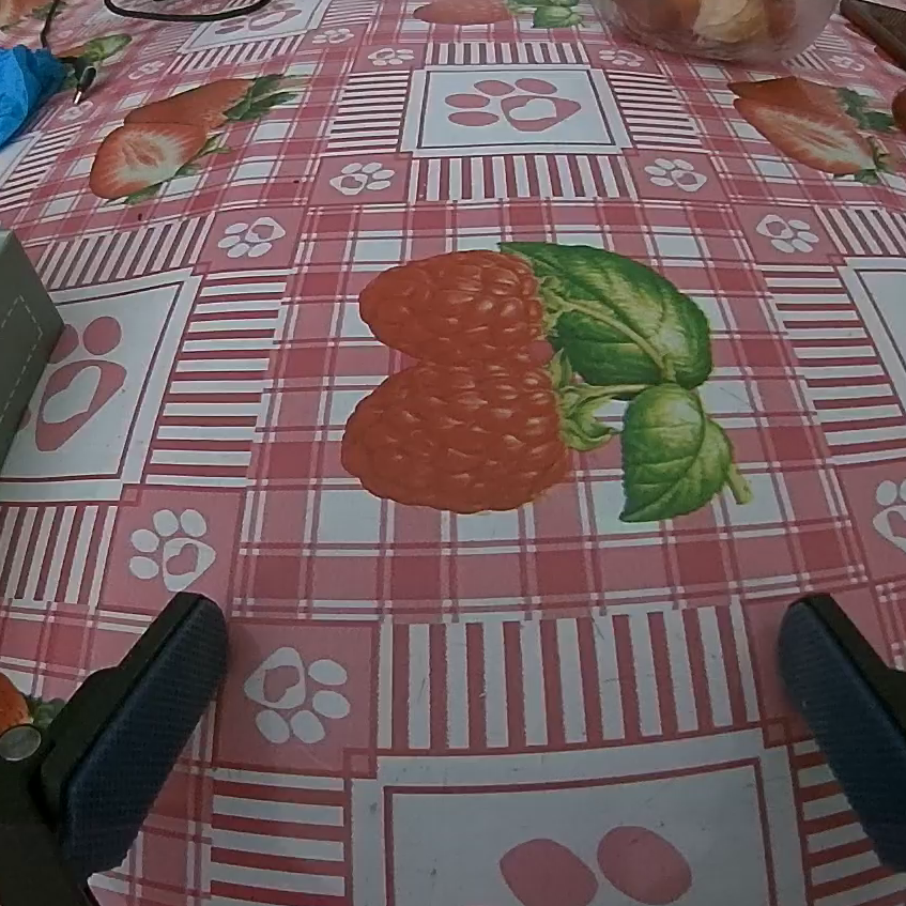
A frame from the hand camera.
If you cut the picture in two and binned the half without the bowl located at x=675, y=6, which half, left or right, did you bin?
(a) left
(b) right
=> (a) left
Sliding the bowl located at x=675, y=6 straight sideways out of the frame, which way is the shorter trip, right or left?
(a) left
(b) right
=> (b) right
